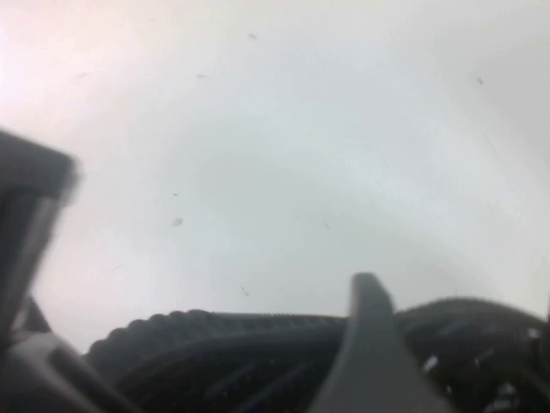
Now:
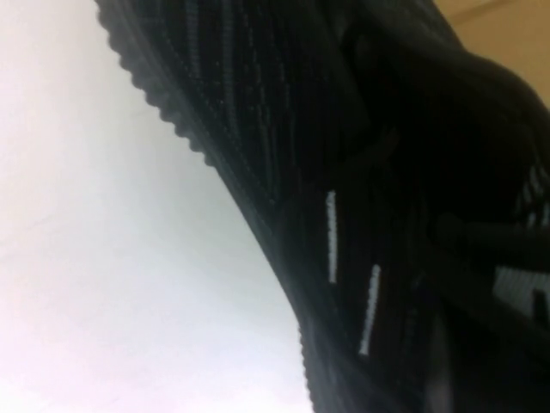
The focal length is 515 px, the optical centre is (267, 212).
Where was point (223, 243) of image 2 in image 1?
out of view
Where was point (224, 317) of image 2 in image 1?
out of view
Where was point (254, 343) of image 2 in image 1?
out of view
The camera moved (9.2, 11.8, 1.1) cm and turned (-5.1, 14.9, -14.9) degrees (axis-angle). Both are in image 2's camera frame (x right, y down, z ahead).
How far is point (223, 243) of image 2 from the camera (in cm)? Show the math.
In image 1: out of view, so can't triangulate
Depth ~ 35.5 cm
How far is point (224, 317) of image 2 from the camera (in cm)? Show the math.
In image 1: out of view, so can't triangulate
Depth ~ 35.0 cm
